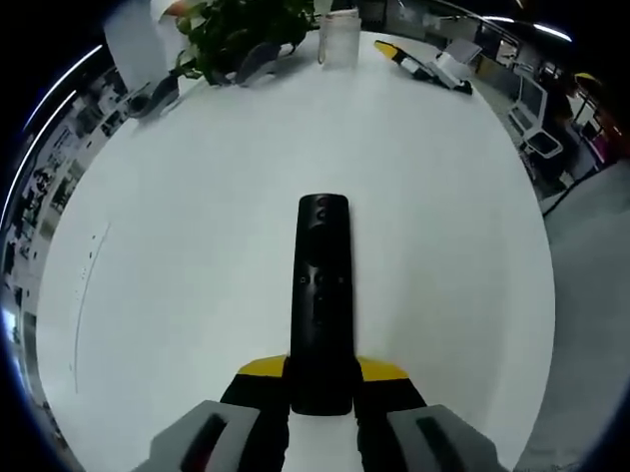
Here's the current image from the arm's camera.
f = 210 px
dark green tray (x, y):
not in the image
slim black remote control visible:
true
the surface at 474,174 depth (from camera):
17.7 centimetres
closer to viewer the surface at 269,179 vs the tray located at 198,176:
no tray in view
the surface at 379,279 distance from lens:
13.5 centimetres
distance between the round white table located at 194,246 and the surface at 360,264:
13.7 centimetres
